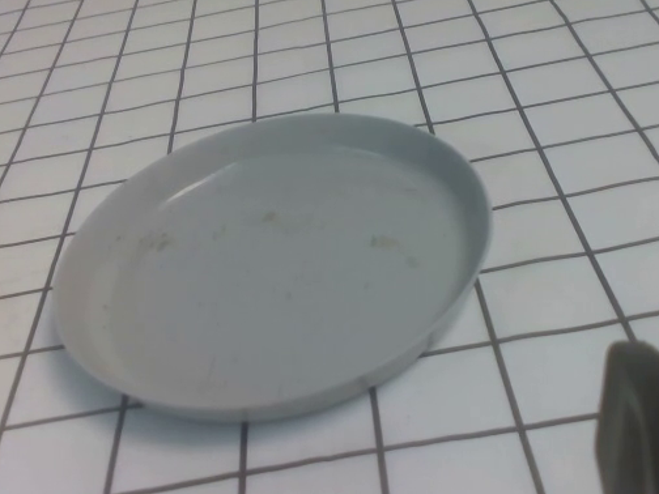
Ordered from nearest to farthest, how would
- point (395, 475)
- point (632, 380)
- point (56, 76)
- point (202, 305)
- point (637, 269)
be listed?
point (632, 380), point (395, 475), point (637, 269), point (202, 305), point (56, 76)

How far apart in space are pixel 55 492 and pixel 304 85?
301mm

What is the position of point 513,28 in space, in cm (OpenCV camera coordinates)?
(12.0, -14.3, 51.7)

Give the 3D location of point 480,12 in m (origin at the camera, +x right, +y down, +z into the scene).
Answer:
(0.103, -0.161, 0.543)

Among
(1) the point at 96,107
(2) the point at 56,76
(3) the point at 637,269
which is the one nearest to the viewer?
(3) the point at 637,269

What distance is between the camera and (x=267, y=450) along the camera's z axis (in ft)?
0.968

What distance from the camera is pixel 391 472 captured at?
276mm

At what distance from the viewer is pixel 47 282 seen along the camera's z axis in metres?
0.408

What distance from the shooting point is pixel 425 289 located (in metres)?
0.338

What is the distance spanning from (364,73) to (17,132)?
0.777 ft

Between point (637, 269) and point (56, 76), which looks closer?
point (637, 269)

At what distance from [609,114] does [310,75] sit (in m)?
0.197

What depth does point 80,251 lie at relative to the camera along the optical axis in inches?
15.21

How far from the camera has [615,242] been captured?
0.342m

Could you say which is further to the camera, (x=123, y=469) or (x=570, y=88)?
(x=570, y=88)

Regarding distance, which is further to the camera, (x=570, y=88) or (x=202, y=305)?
(x=570, y=88)

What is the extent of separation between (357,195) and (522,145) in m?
0.091

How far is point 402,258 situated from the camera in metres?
0.357

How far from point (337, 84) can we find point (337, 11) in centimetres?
11.5

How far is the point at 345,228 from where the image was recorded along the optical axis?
0.384 metres

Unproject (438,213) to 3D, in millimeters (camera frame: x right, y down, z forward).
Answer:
(52, -16, 375)

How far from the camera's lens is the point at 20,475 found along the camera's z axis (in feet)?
1.026

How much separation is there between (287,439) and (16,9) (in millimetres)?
600
